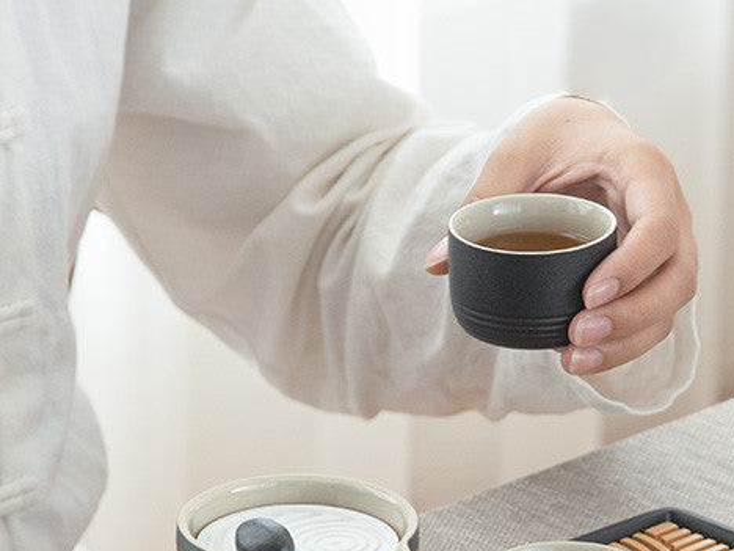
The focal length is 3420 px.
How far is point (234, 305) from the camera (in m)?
1.507
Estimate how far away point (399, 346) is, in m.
1.453
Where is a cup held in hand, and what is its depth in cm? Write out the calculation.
Pixel: (524, 266)
Edge pixels: (461, 325), (599, 203)
Size in pixels = √((599 − 461)² + (325 − 203)²) = 184 px
Real size ≈ 6.7 cm
Depth = focal length × real size / size in pixels = 3420 × 6.7 / 184 = 124.5 cm
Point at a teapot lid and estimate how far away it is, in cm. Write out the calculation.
Pixel: (301, 534)
Edge pixels: (196, 531), (400, 537)
Size in pixels = √((400 − 196)² + (537 − 531)²) = 204 px
Real size ≈ 6.3 cm
Depth = focal length × real size / size in pixels = 3420 × 6.3 / 204 = 105.6 cm
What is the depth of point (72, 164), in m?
1.388
